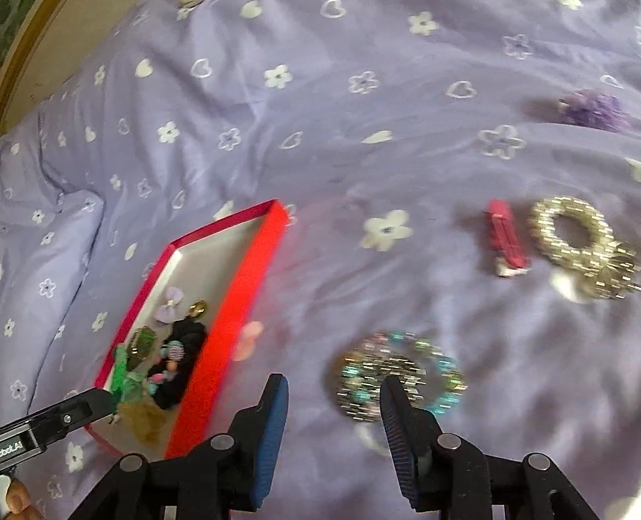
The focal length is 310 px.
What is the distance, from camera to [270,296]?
0.866ft

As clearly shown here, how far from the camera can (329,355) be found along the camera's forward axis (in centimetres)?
19.3

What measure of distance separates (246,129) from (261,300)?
0.357 meters

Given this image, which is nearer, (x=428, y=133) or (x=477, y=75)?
(x=428, y=133)

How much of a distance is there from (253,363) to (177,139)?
496 millimetres

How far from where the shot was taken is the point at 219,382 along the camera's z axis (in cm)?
21.4

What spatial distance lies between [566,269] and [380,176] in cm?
19.0

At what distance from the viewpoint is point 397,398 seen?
0.311 ft

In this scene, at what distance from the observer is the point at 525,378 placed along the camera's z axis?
4.85 inches

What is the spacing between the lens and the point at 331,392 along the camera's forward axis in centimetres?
17.3

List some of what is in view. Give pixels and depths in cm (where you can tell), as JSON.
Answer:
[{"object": "red hair clip", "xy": [506, 237], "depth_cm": 17.8}, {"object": "sparkly beaded bracelet", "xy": [411, 370]}, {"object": "red-rimmed box", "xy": [252, 277], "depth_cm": 27.1}, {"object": "gold beaded bracelet", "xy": [578, 237]}]

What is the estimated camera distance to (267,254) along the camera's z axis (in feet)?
0.971

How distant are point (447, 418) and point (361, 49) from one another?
0.495m

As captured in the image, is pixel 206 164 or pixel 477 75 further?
pixel 206 164

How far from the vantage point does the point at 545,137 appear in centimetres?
21.7

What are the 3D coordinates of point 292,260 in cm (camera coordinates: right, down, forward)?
(-2.5, 0.0, 28.3)

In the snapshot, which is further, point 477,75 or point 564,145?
point 477,75

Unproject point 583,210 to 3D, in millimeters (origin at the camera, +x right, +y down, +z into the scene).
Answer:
(176, -42, 155)
